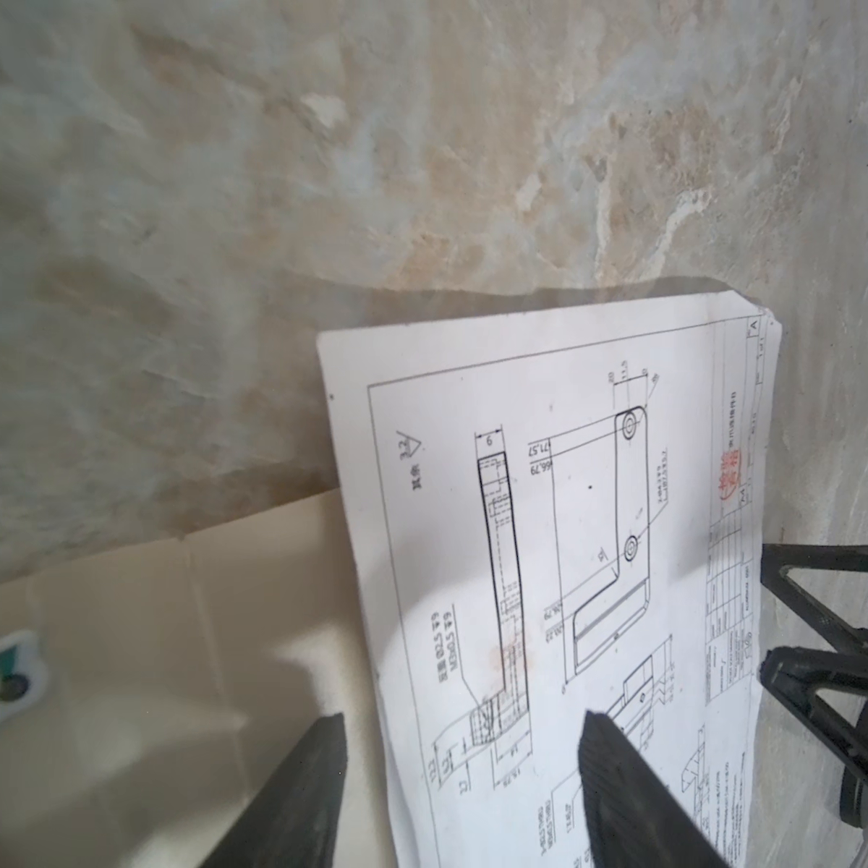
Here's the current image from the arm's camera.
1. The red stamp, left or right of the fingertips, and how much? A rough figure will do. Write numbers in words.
Right twelve centimetres
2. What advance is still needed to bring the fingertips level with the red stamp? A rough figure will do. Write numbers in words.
Thirteen centimetres
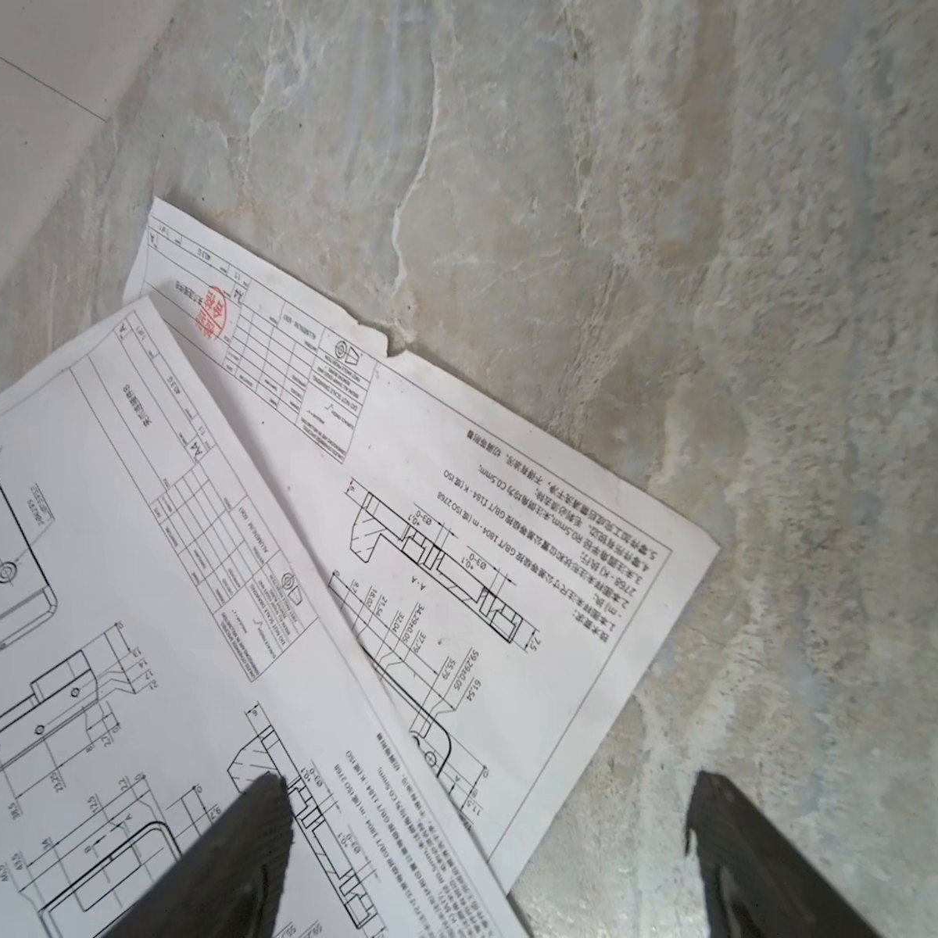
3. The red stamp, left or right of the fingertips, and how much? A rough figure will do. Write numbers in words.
Left twelve centimetres
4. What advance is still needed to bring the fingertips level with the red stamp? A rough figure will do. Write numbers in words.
Nineteen centimetres
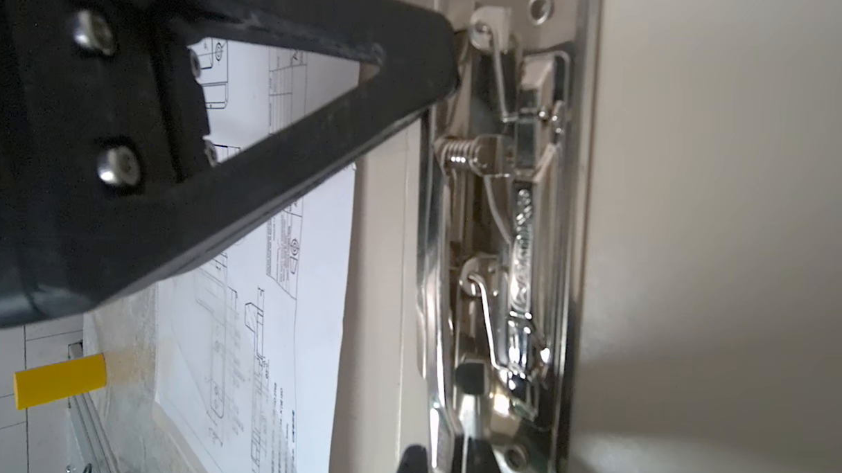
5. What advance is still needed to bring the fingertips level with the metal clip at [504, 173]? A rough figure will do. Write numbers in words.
Three centimetres
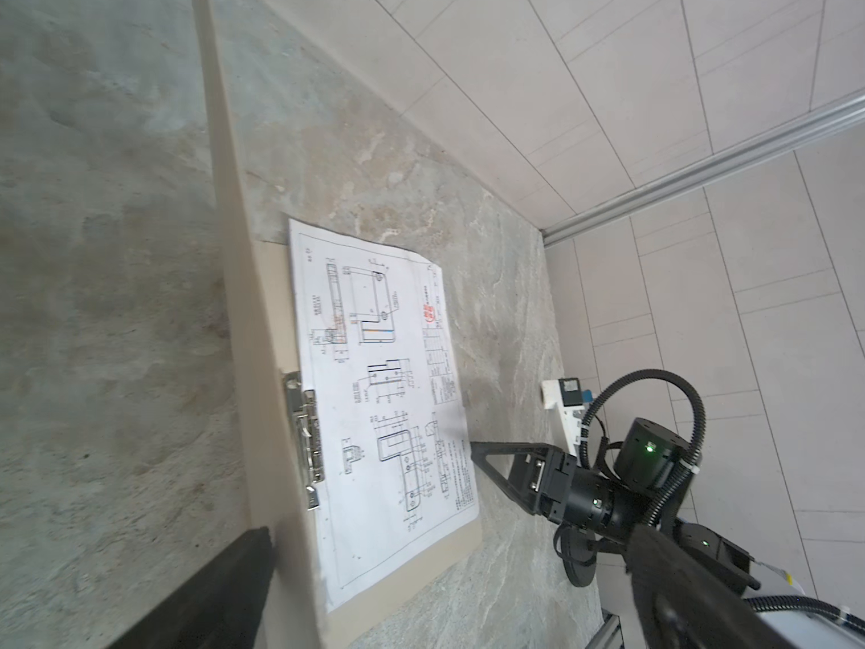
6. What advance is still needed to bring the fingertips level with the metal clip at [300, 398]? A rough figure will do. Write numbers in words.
Nineteen centimetres
